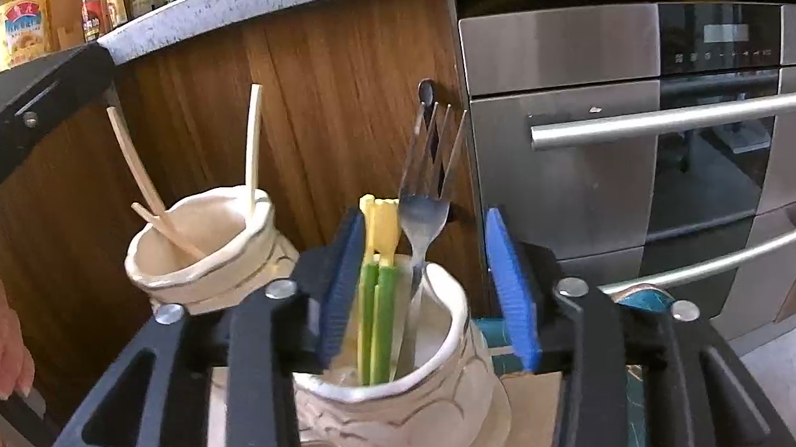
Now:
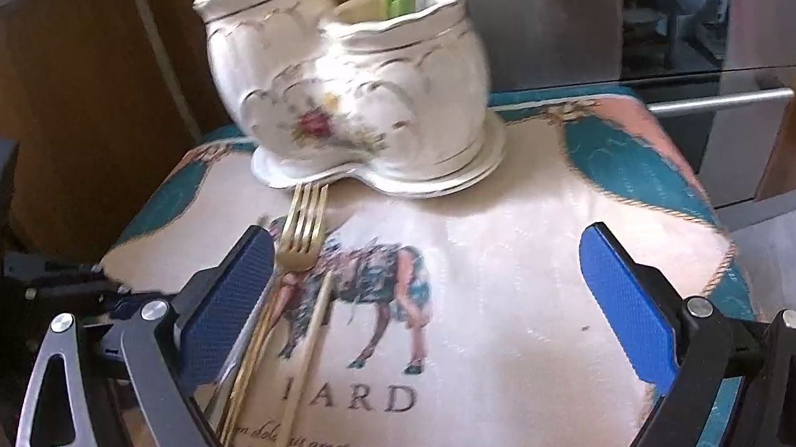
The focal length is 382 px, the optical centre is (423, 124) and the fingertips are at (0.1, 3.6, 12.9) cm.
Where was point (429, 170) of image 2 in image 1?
out of view
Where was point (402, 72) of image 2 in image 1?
[380, 431]
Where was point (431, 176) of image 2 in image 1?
out of view
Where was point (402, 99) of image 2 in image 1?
out of view
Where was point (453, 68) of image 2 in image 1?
[446, 418]
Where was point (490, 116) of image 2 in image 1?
[496, 399]
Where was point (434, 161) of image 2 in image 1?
out of view
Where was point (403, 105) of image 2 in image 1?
out of view
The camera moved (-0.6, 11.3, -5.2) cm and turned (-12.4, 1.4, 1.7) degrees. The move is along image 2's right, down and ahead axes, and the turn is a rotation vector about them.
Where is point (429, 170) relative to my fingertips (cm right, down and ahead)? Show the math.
Match in image 1: out of view, so can't triangulate
Depth ≈ 21.5 cm
Right of the camera = (x - centre x) · depth / focal length = (429 - 423) · 21.5 / 382 = 0.3 cm
Down from the camera = (y - centre y) · depth / focal length = (170 - 124) · 21.5 / 382 = 2.6 cm
Offset = (right, down, depth) - fingertips = (0.3, 2.6, 21.5) - (0.1, 3.6, 12.9) = (0.2, -1.0, 8.6) cm
Between the fingers? no
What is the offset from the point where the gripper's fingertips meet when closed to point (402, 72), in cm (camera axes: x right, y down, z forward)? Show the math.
Match in image 1: (380, 431)
Lens distortion: too large to triangulate
Depth ≈ 18.0 cm
Right of the camera = (x - centre x) · depth / focal length = (402 - 423) · 18.0 / 382 = -1.0 cm
Down from the camera = (y - centre y) · depth / focal length = (72 - 124) · 18.0 / 382 = -2.5 cm
Offset = (right, down, depth) - fingertips = (-1.0, -2.5, 18.0) - (0.1, 3.6, 12.9) = (-1.1, -6.1, 5.1) cm
Between the fingers? no
